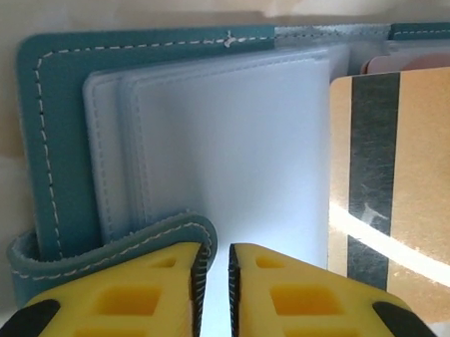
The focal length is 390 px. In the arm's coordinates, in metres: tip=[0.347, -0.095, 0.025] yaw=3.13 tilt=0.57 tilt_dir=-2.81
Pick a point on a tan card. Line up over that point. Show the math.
Tan card: pixel (425, 139)
Going straight down, the gripper lands at: (209, 255)
Offset right in the picture ≈ 0.061 m
Offset up in the picture ≈ 0.024 m
Picture right, in the arm's axes = (cos(yaw), sin(yaw)) = (cos(3.13), sin(3.13)) = (-1.000, 0.012)
Picture up, in the arm's axes = (-sin(yaw), cos(yaw)) = (-0.012, -1.000)
Move = offset right * picture right + offset up * picture up = 0.061 * (-1.000, 0.012) + 0.024 * (-0.012, -1.000) = (-0.061, -0.023) m
Target = tip + move = (0.347, -0.095) + (-0.061, -0.023) = (0.286, -0.118) m
Distance to move = sqrt((-0.061)^2 + (-0.023)^2) = 0.065 m
Lined up to begin with (within 0.02 m)? 0.065 >= 0.02, so no
